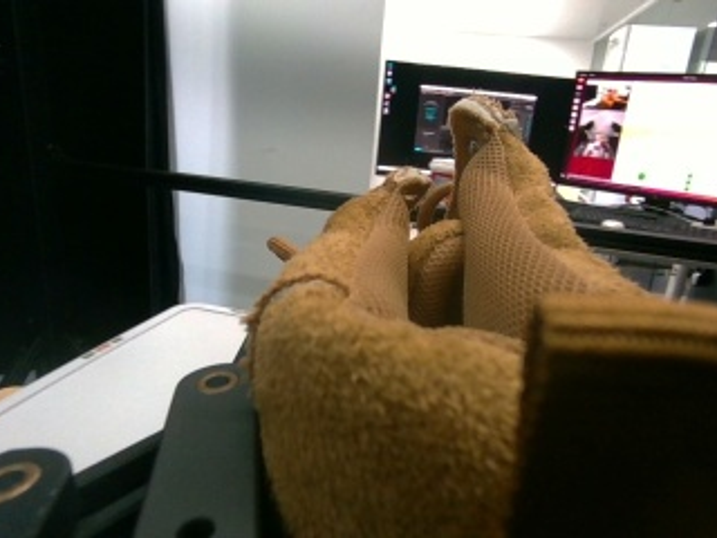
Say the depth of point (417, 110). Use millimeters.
It's 1560 millimeters away.
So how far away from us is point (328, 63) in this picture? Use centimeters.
Depth: 155.9 centimeters.
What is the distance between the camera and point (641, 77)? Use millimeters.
Around 1376 millimeters.
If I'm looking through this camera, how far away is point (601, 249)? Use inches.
It's roughly 37.9 inches from the lens.
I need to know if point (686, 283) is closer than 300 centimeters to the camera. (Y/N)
Y
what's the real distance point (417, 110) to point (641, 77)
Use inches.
About 26.0 inches, straight-line.
